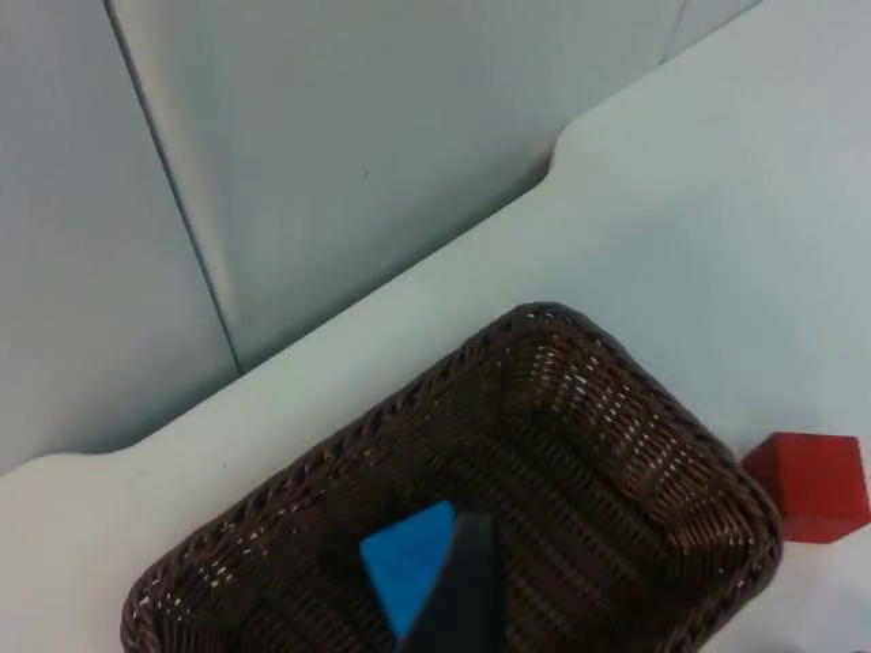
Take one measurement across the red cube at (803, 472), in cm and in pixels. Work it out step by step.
True span: about 6.5 cm
Edge pixels: (797, 435), (816, 542)
Span in the image = sqrt((816 - 797)^2 + (542 - 435)^2) = 109 px
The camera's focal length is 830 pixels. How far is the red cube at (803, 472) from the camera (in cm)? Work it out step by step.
Depth = focal length * true span / span in the image = 830 * 6.5 / 109 = 49.5 cm
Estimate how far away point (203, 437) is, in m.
0.496
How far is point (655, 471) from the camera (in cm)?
46.3
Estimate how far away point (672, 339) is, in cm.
54.5
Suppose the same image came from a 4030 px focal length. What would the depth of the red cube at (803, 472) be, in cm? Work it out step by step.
Depth = focal length * true span / span in the image = 4030 * 6.5 / 109 = 240.3 cm
